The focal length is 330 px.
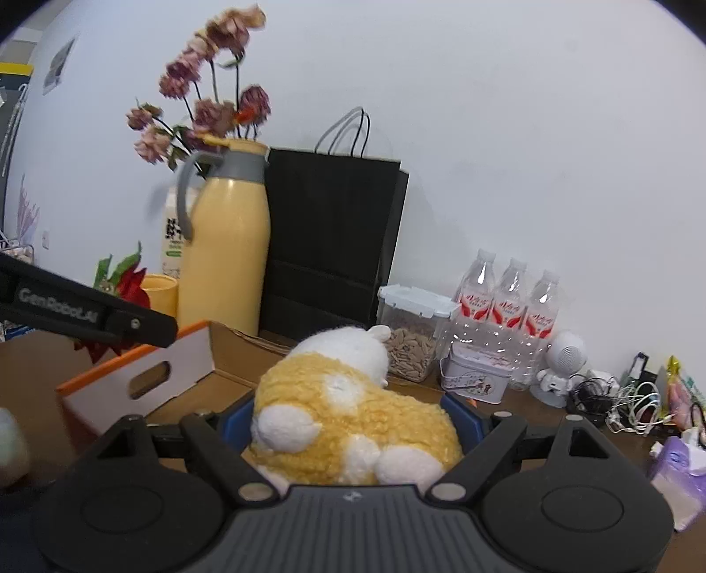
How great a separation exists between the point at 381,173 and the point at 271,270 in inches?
9.93

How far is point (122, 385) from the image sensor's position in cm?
24.5

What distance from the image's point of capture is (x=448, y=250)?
0.578m

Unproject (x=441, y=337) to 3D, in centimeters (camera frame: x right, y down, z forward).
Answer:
(13.2, 2.9, 48.9)

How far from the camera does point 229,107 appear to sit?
0.433m

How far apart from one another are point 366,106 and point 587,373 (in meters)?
0.675

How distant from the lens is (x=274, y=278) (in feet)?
1.864

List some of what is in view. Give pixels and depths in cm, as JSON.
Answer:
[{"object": "open cardboard box", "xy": [185, 375], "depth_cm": 33.9}]

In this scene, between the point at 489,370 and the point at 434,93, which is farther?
the point at 434,93

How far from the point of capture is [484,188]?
0.531 m

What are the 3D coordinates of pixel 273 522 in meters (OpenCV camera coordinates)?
(-0.014, 0.035, 0.047)

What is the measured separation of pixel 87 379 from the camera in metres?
0.205

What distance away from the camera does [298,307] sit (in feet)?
1.844

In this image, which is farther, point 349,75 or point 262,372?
point 349,75

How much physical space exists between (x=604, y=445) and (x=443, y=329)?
42.2 cm

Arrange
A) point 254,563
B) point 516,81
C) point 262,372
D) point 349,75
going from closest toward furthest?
point 254,563 < point 262,372 < point 516,81 < point 349,75

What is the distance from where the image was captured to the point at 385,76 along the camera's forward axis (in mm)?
524

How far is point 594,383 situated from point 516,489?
0.599 metres
